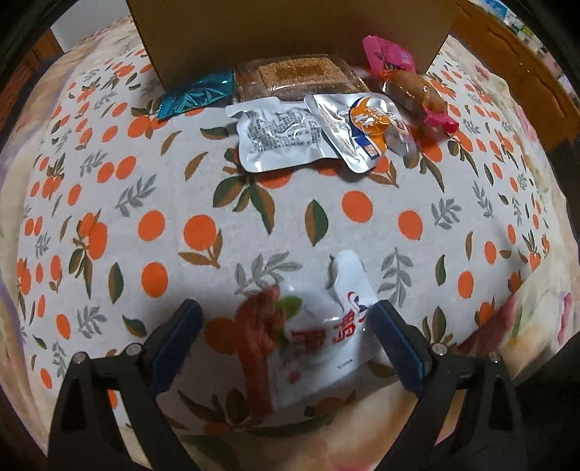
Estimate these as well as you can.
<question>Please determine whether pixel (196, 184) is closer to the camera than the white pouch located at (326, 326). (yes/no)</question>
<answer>no</answer>
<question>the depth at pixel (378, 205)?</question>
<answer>~13.5cm</answer>
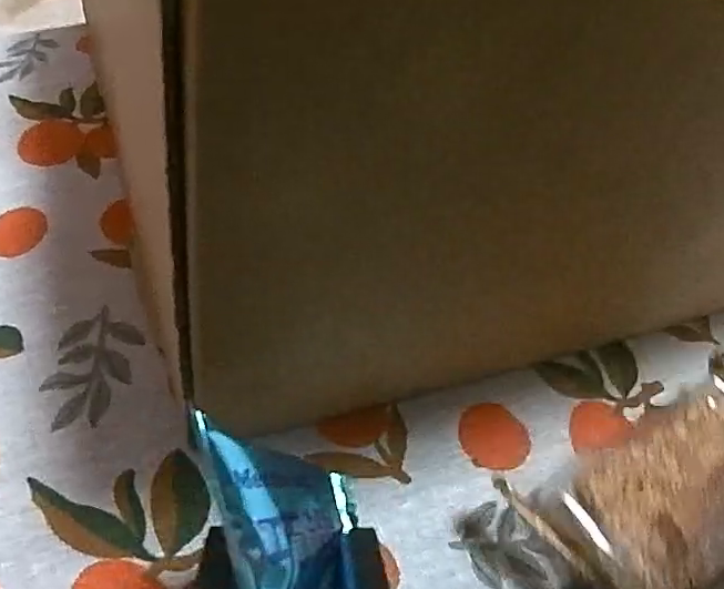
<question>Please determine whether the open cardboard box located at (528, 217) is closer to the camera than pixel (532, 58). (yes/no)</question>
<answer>no</answer>
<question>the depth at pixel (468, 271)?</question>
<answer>~13.2cm</answer>
